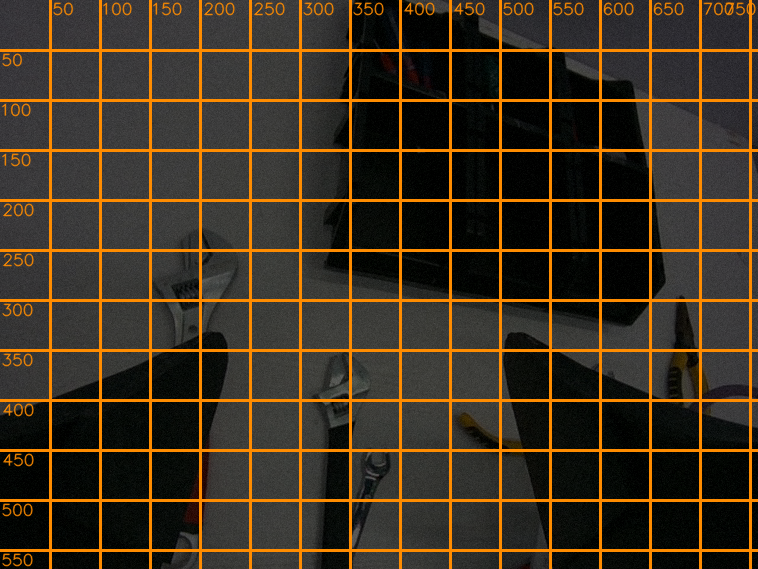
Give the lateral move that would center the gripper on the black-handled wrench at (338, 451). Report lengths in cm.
3.0 centimetres to the left.
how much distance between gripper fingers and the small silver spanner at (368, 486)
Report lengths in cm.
About 27.4 centimetres.
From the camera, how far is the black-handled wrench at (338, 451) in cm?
About 37.6 centimetres.
